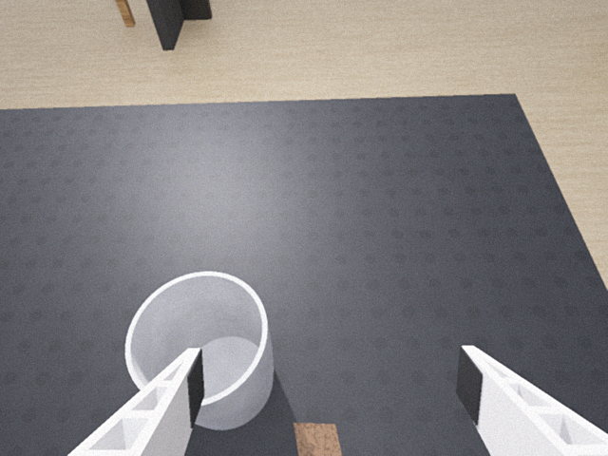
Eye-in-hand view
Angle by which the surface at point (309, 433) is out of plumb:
41 deg
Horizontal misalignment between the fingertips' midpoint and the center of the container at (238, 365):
6 inches
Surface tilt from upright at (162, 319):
2 deg
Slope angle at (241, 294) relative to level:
89 deg
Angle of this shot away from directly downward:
36 deg
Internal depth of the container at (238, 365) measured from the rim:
5 inches
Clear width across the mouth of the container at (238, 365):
4 inches
